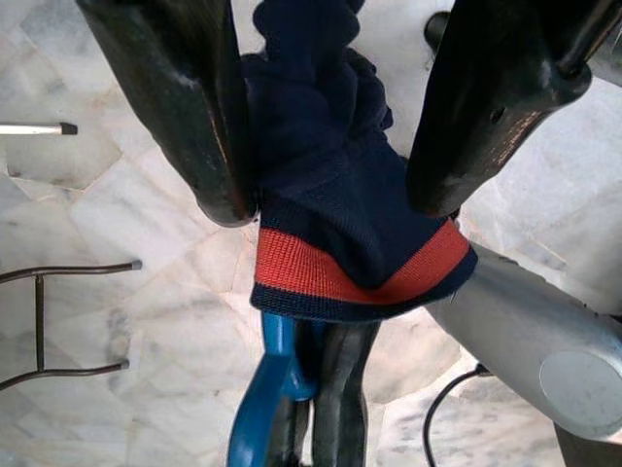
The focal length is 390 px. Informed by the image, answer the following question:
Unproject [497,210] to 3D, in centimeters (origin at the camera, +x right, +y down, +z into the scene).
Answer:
(42.2, -6.9, 87.9)

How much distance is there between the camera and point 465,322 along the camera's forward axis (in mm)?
314

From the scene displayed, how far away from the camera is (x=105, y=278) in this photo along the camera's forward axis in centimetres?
109.9

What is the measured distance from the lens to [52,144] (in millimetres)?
928

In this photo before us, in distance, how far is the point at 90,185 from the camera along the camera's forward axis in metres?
0.96

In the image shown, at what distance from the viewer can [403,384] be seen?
44.97 inches

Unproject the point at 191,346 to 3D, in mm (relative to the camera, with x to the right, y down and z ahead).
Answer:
(-370, 329, 1211)

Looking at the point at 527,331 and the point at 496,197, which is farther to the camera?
the point at 496,197

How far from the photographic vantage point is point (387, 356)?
3.621 feet

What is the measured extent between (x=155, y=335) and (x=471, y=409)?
979mm

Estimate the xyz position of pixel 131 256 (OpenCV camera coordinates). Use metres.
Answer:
(-0.485, 0.041, 1.052)

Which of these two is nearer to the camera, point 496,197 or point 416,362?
point 496,197

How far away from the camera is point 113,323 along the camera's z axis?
3.868 feet

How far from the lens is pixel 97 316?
117.0 cm

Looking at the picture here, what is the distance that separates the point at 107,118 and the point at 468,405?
123.4 cm

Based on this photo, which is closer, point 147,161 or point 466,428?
point 147,161

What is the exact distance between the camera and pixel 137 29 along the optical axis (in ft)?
0.23

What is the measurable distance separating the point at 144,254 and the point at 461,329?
0.93 meters

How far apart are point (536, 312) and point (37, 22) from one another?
1055 millimetres

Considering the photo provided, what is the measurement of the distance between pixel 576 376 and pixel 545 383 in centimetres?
2.1

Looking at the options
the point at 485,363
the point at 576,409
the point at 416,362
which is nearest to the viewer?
the point at 576,409

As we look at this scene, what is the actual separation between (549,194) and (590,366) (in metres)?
0.71

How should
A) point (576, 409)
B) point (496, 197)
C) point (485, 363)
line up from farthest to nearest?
point (496, 197)
point (485, 363)
point (576, 409)
